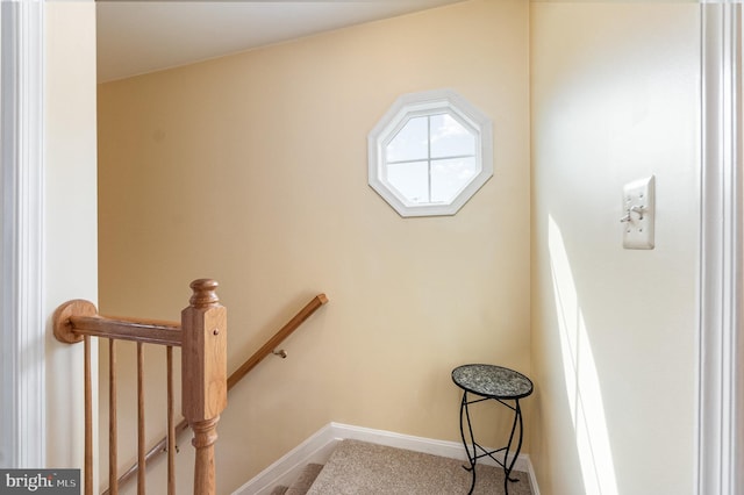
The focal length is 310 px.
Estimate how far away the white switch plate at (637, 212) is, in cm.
56.4
